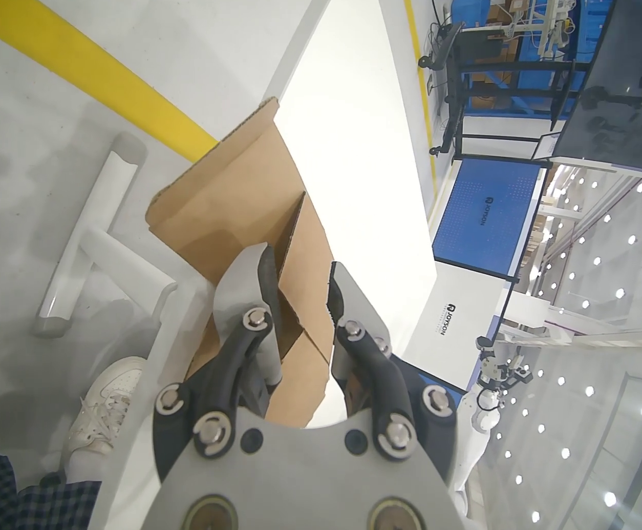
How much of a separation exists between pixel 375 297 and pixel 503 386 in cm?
69.7

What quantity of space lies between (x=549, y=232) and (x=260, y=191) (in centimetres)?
523.5

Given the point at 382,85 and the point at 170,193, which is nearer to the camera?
the point at 170,193

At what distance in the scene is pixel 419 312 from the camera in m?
0.914

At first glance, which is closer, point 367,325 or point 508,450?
point 367,325

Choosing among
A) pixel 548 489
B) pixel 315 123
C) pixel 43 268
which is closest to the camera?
pixel 315 123

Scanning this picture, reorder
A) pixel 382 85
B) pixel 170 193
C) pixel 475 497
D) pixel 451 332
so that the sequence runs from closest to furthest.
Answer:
1. pixel 170 193
2. pixel 382 85
3. pixel 451 332
4. pixel 475 497

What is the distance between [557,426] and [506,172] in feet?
18.136

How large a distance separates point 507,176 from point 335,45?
402.7 cm

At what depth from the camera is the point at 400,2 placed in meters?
1.295

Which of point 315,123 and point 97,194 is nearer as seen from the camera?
point 315,123

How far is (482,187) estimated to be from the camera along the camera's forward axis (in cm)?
332.9

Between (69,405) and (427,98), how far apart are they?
2.751 meters

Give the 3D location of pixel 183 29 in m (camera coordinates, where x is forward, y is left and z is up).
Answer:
(0.550, 0.339, 0.584)

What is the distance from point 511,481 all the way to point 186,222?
780.6 cm

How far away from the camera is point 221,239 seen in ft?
0.367

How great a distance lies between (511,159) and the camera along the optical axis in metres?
3.192

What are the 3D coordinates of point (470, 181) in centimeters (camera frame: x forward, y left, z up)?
(342.8, -205.2, 115.1)

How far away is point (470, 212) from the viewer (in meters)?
3.321

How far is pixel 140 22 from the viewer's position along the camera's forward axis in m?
0.471

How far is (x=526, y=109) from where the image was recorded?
2.430 m

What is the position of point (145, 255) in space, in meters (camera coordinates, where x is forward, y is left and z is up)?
(0.631, 0.478, 0.028)

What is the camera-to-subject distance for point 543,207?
3.477 meters
